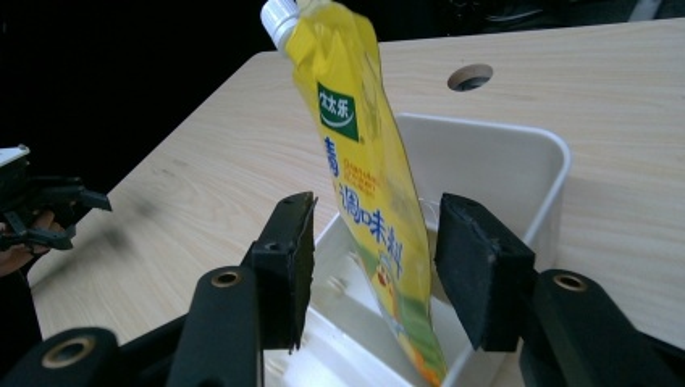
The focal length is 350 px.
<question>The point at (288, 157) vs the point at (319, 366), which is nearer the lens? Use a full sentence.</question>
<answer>Between the point at (288, 157) and the point at (319, 366), the one more in the foreground is the point at (319, 366).</answer>
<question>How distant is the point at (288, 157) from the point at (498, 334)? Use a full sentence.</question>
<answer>The direct distance between the point at (498, 334) and the point at (288, 157) works out to 396 millimetres.</answer>
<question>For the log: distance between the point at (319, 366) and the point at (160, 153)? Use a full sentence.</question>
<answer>The distance from the point at (319, 366) to the point at (160, 153) is 561 millimetres.</answer>
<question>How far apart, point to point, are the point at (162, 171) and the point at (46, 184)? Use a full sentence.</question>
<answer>The estimated distance from the point at (46, 184) to the point at (162, 171) is 163 millimetres.</answer>
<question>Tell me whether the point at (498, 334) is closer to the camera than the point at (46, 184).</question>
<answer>yep</answer>
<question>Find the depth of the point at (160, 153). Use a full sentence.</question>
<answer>From where the picture was taken, the point at (160, 153) is about 661 millimetres away.</answer>
